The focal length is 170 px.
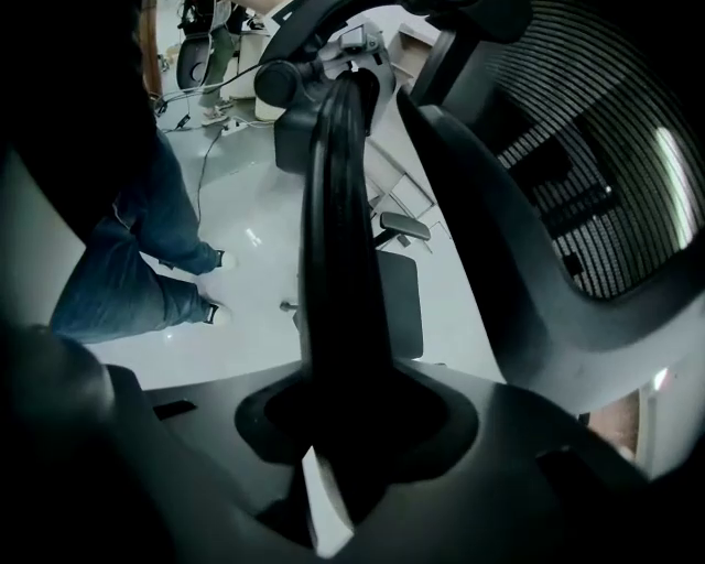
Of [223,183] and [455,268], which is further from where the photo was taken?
[455,268]

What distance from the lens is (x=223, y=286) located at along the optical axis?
0.866 metres

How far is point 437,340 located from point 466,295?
731 millimetres

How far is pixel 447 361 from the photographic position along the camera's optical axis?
4.552 feet

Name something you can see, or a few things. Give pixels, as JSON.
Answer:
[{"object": "mesh", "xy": [595, 166]}]

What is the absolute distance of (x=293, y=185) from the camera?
1.268 m

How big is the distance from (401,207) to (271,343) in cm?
109.9

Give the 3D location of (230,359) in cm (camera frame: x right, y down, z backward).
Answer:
(-71.6, 46.9, -77.0)

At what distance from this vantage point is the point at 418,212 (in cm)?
83.2

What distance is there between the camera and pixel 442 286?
5.213ft

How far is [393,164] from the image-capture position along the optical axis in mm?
752

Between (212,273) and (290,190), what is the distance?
0.888 meters

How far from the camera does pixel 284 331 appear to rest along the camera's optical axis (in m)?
0.951

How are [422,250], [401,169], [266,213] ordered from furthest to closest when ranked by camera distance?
[422,250] → [266,213] → [401,169]

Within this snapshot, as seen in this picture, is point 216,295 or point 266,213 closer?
point 216,295

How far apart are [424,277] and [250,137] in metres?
1.822

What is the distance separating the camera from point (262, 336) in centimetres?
88.9

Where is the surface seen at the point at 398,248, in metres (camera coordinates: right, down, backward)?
(0.396, -0.276, -1.492)
